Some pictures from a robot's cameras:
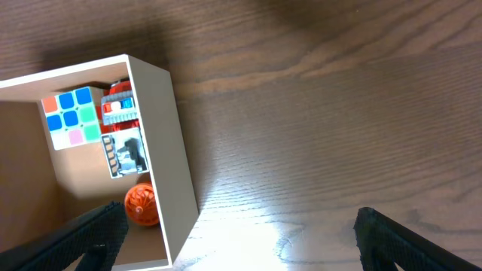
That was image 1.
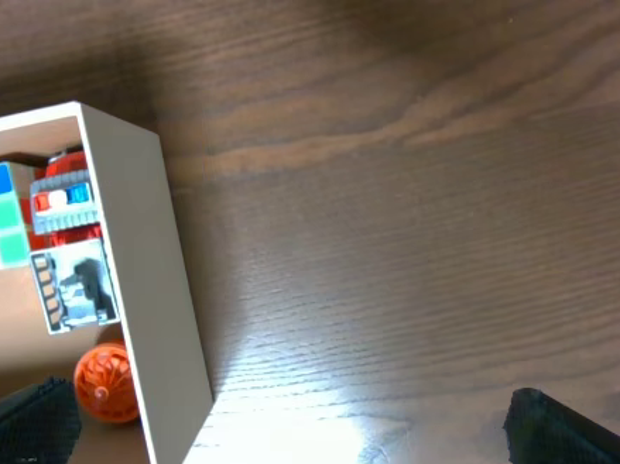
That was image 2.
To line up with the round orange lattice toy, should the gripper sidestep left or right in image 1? left
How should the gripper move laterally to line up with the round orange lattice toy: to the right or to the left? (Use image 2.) left
